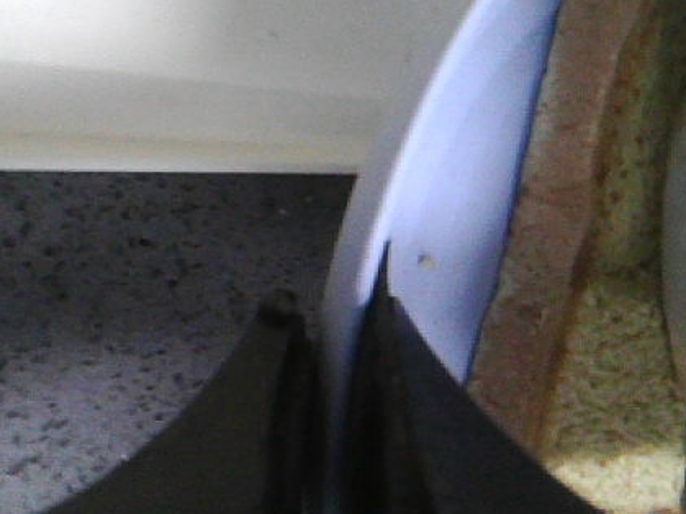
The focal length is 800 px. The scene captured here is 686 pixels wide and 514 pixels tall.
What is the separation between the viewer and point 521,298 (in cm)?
14.9

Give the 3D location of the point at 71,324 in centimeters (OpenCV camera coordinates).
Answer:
(-5.9, 1.5, 17.8)

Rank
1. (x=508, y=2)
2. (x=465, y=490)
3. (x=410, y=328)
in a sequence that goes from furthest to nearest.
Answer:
(x=508, y=2), (x=410, y=328), (x=465, y=490)

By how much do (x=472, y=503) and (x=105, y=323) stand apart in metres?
0.13

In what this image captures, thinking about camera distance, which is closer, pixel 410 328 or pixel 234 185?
pixel 410 328

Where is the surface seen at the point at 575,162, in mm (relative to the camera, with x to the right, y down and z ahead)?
(42, -17, 146)

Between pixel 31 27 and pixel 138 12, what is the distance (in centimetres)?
2.5

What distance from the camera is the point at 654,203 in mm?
153

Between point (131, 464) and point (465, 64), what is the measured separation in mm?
93

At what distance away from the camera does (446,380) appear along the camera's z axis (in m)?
0.09

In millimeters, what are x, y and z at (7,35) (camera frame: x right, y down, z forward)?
(-66, -44, 155)

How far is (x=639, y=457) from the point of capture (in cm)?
15.8

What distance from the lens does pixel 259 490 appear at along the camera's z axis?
0.226 feet

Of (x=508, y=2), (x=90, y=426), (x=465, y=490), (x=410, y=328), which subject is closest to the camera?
(x=465, y=490)

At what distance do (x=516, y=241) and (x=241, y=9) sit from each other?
0.302 feet

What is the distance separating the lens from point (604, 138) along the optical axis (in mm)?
144

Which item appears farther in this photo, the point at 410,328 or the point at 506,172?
the point at 506,172

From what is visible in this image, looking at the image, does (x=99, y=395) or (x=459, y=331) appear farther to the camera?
(x=99, y=395)

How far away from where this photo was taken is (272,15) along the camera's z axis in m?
0.20

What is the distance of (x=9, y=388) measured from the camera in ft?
0.56

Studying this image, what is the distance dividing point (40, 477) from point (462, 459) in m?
0.13

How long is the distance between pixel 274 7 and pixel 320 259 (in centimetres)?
7.1

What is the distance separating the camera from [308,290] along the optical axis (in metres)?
0.23
